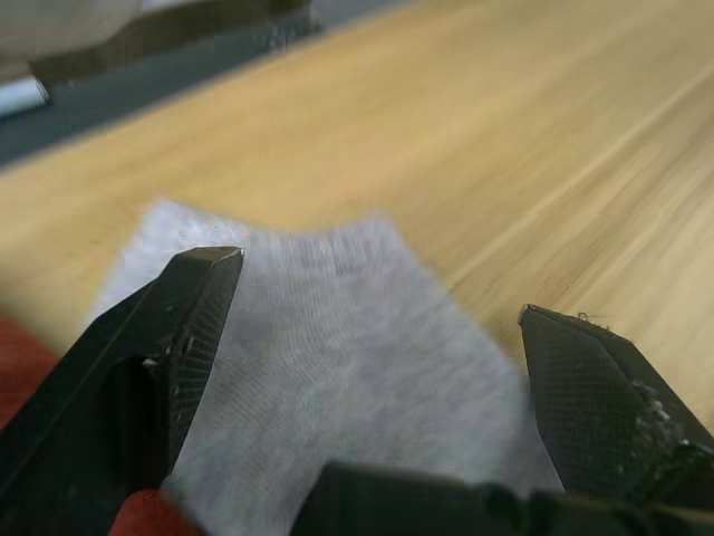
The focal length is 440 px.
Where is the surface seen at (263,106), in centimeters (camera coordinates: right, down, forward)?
(-3.5, -6.3, 17.3)

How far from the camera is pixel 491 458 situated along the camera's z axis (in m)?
0.098

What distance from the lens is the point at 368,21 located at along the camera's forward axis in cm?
20.6

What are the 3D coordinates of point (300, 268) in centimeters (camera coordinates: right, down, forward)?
(-1.5, 0.0, 12.4)

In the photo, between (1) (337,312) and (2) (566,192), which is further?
(2) (566,192)

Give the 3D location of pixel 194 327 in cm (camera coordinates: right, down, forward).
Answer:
(-2.5, 1.0, 7.1)

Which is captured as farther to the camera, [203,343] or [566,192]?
[566,192]

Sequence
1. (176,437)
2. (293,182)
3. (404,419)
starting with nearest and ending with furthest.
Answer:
(176,437), (404,419), (293,182)

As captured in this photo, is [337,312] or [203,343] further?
[337,312]

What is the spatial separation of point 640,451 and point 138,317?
78 mm

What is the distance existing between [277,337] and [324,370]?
14 millimetres

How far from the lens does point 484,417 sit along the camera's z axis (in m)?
0.104

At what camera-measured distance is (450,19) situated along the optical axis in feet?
0.697

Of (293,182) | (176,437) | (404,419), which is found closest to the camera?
(176,437)

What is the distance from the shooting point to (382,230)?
142 mm

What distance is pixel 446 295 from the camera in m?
0.130

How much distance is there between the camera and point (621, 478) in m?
0.067

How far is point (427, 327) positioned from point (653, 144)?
13.6cm

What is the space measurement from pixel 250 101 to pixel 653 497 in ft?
0.560

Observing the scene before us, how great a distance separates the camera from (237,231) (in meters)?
0.133

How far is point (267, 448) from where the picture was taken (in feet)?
0.304

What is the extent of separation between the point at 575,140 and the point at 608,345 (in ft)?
0.414
